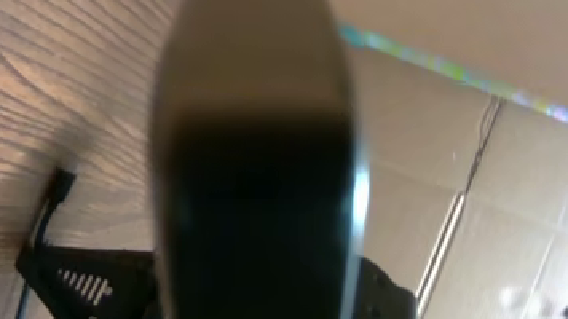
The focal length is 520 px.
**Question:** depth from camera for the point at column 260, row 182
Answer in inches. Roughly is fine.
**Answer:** 2 in.

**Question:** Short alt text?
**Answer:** Blurry dark object close to the camera above a wood-grain surface.

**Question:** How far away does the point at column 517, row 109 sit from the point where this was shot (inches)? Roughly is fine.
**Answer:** 42 in.

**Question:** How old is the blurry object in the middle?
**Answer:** Can't tell from the photo.

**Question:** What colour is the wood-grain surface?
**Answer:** Brown.

